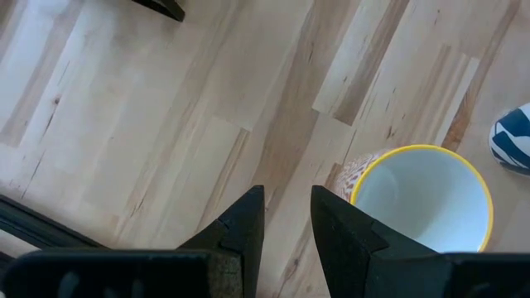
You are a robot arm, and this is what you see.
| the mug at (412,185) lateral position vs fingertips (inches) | right 5.2 |
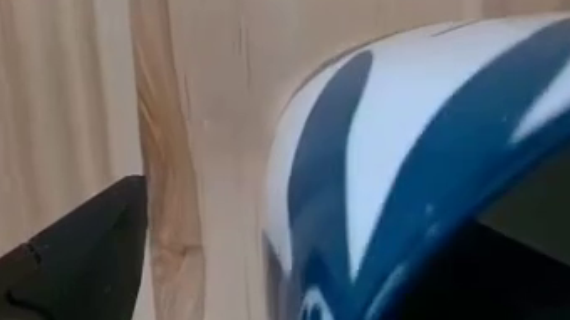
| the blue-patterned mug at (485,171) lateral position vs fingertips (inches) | right 0.5 |
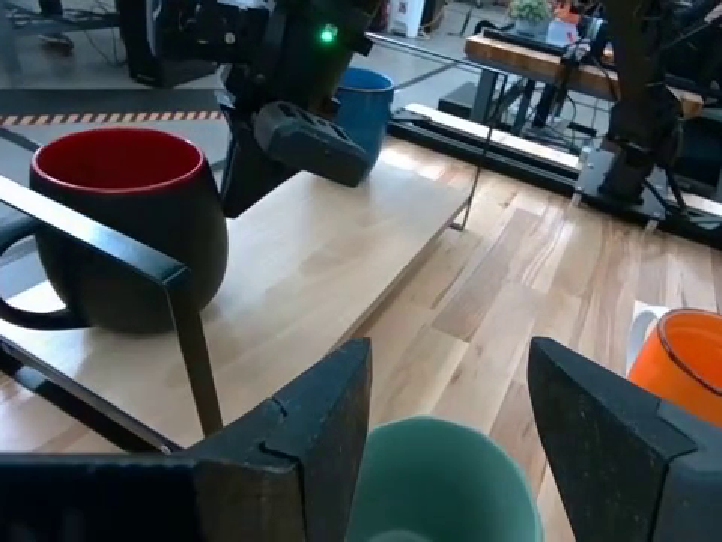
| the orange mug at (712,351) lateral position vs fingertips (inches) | right 7.8 |
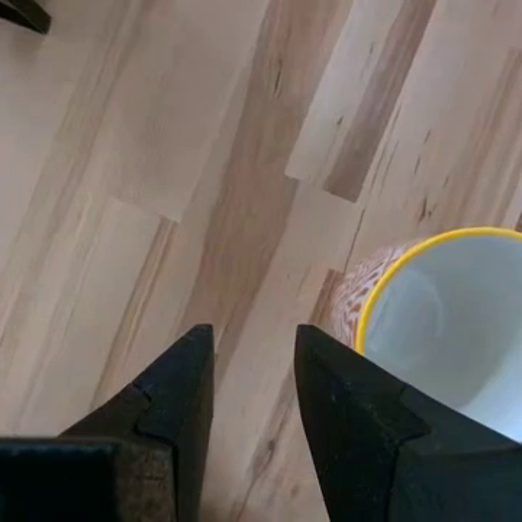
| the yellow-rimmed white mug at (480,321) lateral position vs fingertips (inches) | right 5.4 |
